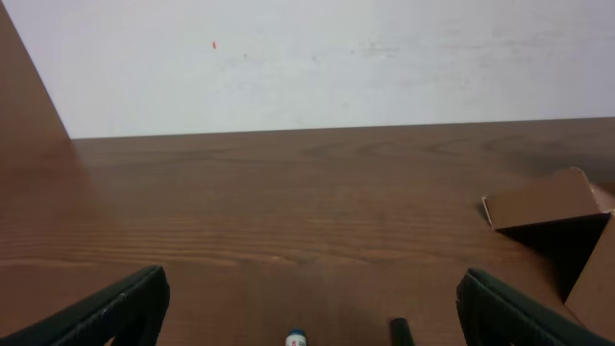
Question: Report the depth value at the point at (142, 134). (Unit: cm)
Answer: The depth is 65.9 cm.

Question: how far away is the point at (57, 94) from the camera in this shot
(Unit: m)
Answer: 0.625 m or so.

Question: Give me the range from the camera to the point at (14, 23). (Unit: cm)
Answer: It's 55.8 cm away.

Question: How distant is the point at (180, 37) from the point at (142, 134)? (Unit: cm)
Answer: Straight line: 23.0 cm.

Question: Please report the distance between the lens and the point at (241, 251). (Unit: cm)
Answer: Approximately 34.7 cm.

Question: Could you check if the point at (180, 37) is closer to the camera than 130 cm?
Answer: Yes

